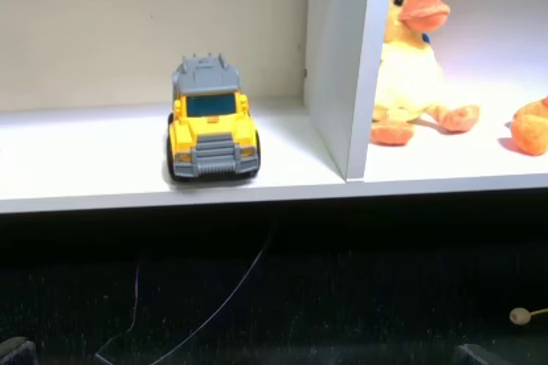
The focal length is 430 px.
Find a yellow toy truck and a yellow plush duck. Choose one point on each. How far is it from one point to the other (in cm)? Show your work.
Yellow toy truck: at (215, 139), depth ≈ 27.2 cm
Yellow plush duck: at (408, 94), depth ≈ 34.4 cm
Gap in the image plane ≈ 16.4 cm
Depth gap = 34.4 - 27.2 = 7.2 cm
Straight-line distance = sqrt(gap in the image plane^2 + depth gap^2) = sqrt(16.4^2 + 7.2^2) = 17.9 cm
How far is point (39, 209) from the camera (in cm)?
30.3
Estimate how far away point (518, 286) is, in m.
0.336
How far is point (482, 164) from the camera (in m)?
0.300
